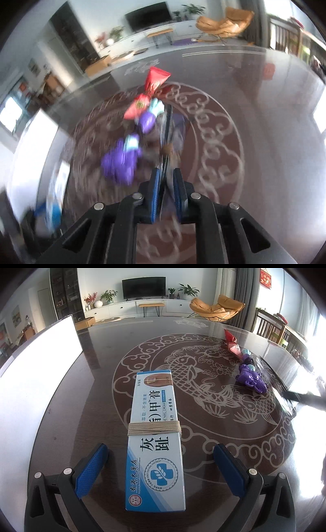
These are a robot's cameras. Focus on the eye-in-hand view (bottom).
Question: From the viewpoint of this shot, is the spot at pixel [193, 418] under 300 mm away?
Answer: yes

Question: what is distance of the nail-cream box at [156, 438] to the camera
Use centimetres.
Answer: around 9.3 cm

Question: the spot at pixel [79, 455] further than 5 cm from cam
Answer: yes

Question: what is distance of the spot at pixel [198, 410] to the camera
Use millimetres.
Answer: around 141 mm

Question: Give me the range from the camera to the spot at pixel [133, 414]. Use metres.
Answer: around 0.107 m

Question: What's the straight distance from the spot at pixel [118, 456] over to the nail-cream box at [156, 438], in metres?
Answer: around 0.048 m

